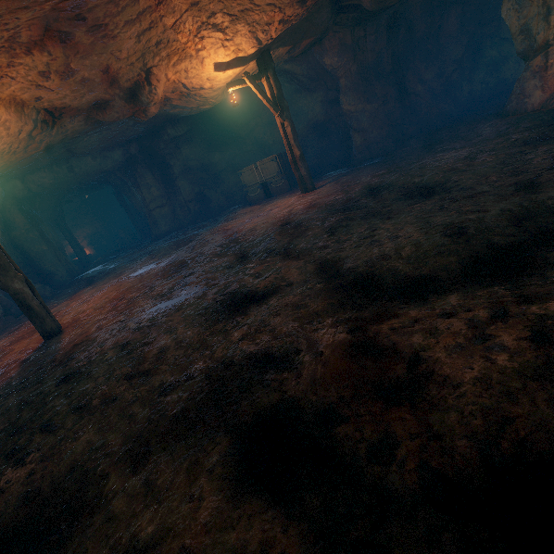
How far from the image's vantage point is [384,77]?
12.3m

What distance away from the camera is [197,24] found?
7.30 metres

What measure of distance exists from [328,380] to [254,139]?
689 inches

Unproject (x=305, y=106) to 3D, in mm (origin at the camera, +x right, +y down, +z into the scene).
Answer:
(1397, -8570, 14699)

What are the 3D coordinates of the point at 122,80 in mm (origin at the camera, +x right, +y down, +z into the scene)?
(-4422, -5644, 8259)

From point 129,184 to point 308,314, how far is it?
1860cm

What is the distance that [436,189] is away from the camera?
17.9ft

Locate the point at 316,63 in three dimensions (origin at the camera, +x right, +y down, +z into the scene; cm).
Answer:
(170, -929, 1273)

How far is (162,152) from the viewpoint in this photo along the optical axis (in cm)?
1591

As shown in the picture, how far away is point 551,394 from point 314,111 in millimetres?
15915

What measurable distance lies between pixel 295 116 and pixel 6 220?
1477 centimetres

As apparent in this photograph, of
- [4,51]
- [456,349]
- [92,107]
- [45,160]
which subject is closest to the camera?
[456,349]

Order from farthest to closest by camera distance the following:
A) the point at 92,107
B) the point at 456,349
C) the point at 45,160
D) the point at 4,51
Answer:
the point at 45,160
the point at 92,107
the point at 4,51
the point at 456,349

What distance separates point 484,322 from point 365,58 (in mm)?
13321

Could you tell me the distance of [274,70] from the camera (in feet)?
31.6

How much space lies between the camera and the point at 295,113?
15.5m

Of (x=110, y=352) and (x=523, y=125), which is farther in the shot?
(x=523, y=125)

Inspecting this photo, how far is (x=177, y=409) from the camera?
2.41m

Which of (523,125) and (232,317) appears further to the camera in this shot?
(523,125)

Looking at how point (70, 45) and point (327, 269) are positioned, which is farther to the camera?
point (70, 45)

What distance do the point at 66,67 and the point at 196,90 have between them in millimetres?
4464

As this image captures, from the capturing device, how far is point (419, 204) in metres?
4.92

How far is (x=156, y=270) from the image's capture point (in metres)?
8.09
